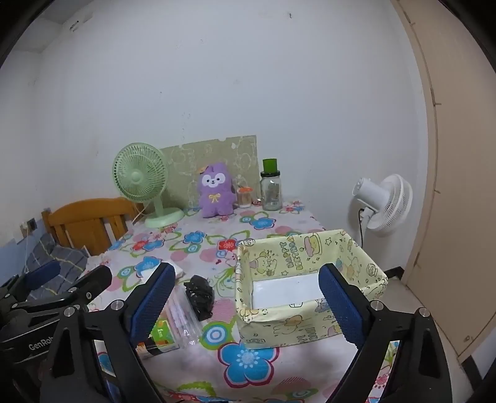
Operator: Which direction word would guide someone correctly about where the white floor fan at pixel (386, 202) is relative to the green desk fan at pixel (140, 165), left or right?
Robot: right
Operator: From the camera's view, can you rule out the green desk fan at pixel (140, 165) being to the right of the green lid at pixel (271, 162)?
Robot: yes
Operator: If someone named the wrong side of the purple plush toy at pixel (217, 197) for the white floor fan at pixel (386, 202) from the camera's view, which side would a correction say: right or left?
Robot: right
